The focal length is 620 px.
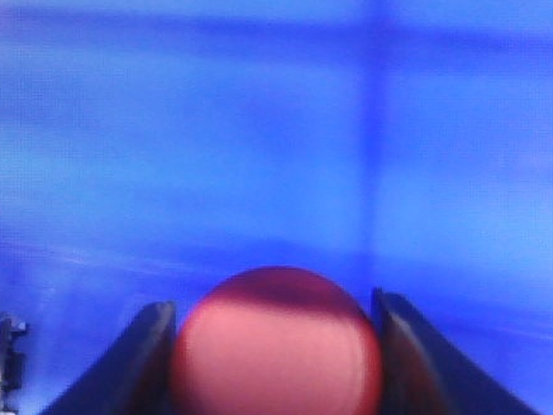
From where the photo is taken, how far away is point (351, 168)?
0.316 feet

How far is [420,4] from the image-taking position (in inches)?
2.36

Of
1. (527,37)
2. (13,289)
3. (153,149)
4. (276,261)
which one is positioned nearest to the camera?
(527,37)

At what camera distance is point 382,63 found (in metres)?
0.070

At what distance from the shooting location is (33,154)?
0.116m

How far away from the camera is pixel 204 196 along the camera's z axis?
12.0 centimetres

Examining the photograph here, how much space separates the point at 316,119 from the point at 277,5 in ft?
0.075

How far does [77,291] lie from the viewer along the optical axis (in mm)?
188

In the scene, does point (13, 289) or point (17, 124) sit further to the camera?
point (13, 289)

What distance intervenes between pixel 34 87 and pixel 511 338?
135 millimetres

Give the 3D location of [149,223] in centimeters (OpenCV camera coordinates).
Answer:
(-2.9, 0.4, 14.3)

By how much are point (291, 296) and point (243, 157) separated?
0.97 inches

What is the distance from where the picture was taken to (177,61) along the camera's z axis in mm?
77

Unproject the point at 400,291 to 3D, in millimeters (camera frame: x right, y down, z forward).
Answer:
(31, 21, 155)

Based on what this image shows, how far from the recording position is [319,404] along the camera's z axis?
0.309ft

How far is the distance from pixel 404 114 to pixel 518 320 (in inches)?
3.90

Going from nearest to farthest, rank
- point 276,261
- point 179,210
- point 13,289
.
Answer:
point 179,210 → point 276,261 → point 13,289

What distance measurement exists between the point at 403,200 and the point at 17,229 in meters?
0.116

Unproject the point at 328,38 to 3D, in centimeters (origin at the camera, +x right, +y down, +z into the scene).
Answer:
(0.6, -1.9, 6.7)

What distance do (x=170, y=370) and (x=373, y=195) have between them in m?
0.043

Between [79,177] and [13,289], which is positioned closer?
[79,177]

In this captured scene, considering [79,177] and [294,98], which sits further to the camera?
[79,177]

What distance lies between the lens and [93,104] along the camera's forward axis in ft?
0.303
